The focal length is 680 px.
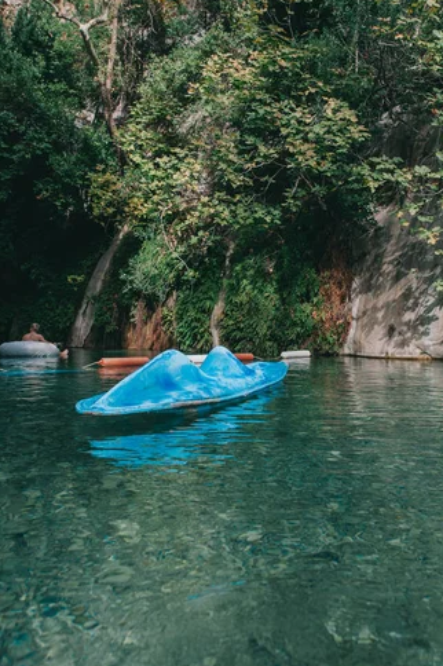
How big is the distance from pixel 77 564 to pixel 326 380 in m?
7.34

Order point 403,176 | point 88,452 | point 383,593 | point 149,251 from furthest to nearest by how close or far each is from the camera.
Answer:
point 149,251
point 403,176
point 88,452
point 383,593

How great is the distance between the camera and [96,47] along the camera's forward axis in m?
22.8

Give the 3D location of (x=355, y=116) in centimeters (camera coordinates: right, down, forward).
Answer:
(285, -460, 1417)

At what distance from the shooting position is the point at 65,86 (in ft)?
71.9

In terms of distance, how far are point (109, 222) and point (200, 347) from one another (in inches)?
272

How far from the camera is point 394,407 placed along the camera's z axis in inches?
273

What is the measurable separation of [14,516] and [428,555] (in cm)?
199

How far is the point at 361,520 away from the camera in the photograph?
3.29 m

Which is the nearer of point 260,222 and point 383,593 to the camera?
point 383,593

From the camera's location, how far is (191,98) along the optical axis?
1948cm

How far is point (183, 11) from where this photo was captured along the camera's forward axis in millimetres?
22219

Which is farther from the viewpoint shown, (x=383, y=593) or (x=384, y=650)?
(x=383, y=593)

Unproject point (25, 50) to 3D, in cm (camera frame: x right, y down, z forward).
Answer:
(-647, -934, 2233)

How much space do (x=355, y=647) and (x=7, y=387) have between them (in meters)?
8.17

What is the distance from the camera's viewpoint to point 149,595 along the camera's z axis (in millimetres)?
2492

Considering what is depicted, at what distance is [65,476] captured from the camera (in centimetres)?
424

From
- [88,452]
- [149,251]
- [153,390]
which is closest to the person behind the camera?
[88,452]

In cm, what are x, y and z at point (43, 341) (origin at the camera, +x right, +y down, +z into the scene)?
(-436, 22, 1669)

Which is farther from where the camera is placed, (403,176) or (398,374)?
(403,176)

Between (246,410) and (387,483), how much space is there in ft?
10.2

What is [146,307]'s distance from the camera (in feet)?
62.8

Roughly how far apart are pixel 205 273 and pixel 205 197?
230 cm
